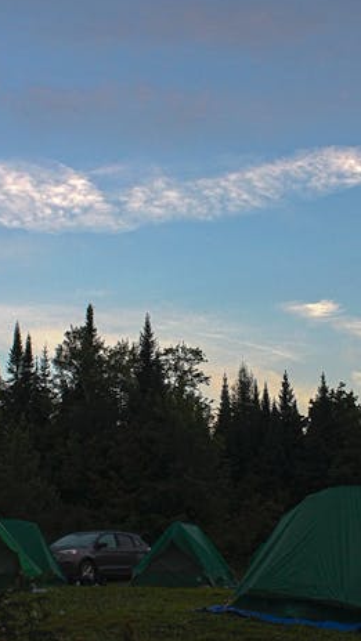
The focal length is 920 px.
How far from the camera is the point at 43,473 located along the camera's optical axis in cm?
4721

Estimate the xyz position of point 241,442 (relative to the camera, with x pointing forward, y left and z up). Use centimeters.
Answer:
(6259, -416, -840)

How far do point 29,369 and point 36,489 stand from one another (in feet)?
120

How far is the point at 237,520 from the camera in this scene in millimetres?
44313

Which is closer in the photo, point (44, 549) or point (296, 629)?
point (296, 629)

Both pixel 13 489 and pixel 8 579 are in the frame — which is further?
pixel 13 489

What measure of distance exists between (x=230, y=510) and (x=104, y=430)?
848 centimetres

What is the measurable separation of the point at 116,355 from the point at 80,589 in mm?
40925

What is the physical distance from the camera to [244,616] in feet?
44.8

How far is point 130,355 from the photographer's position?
6046 cm

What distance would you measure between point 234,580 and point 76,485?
2637cm

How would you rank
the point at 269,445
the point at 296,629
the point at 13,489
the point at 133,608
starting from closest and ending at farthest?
1. the point at 296,629
2. the point at 133,608
3. the point at 13,489
4. the point at 269,445

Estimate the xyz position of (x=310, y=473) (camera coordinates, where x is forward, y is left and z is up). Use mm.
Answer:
(54600, -7766, -9167)

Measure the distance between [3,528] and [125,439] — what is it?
1125 inches

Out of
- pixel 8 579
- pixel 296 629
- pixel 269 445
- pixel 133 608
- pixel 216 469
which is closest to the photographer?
pixel 296 629

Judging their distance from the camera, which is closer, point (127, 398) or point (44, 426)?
point (127, 398)

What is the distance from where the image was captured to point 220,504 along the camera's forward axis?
4303 cm

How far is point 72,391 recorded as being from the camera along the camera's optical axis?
61742 millimetres

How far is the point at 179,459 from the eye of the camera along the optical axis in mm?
43660

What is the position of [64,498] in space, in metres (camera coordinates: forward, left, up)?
(48.93, 6.19, -9.52)

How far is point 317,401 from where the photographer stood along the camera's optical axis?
5802cm

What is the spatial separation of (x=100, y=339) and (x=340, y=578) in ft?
170

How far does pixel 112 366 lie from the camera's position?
193ft
